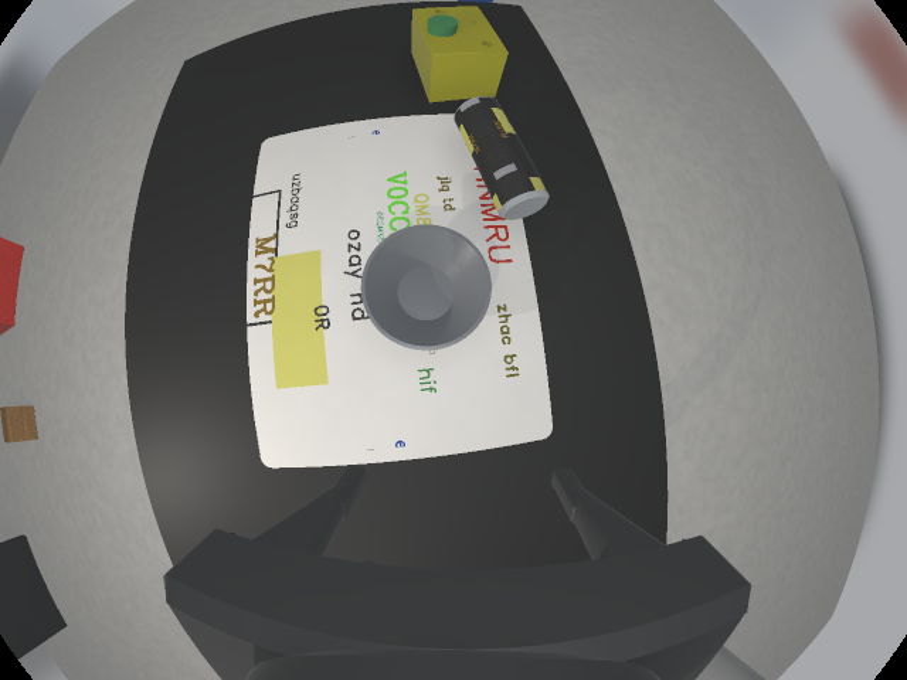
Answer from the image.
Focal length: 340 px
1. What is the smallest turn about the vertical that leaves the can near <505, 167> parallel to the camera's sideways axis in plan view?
70 degrees
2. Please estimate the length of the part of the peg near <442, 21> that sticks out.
1.3 cm
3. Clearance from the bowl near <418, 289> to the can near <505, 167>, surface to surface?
4.8 cm
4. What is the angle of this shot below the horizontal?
82 degrees
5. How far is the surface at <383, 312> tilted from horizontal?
49 degrees
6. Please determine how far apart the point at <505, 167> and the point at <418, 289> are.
13.9 cm
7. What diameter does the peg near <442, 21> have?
3.4 cm
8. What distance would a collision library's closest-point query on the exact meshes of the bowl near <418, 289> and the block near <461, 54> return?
19.0 cm
